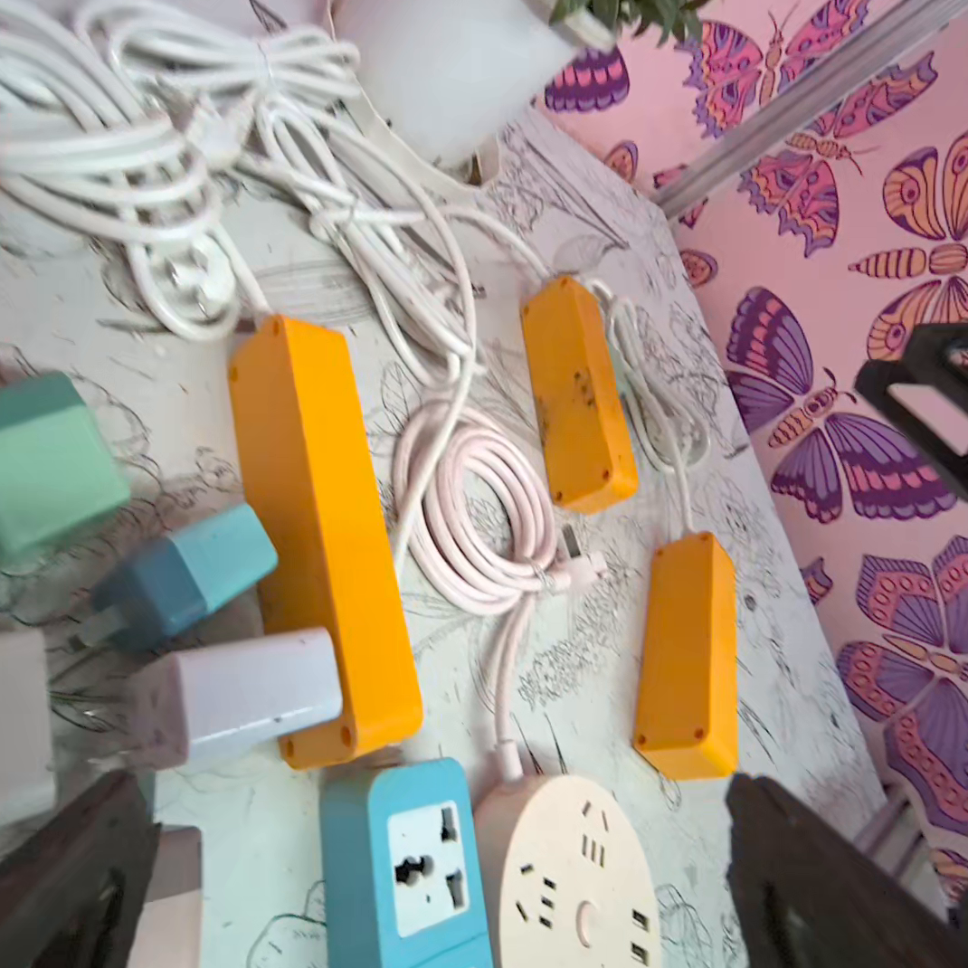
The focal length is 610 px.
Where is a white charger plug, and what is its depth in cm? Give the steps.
Position in the image: (232, 695)
Edge pixels: (130, 717), (339, 681)
Size in the image = sqrt((339 - 130)^2 + (717 - 681)^2) = 212 px
Actual size: about 6.3 cm
Depth = focal length * actual size / size in the image = 610 * 6.3 / 212 = 18.1 cm
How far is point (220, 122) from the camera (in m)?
0.286
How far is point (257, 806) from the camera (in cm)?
21.2
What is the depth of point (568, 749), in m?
0.323
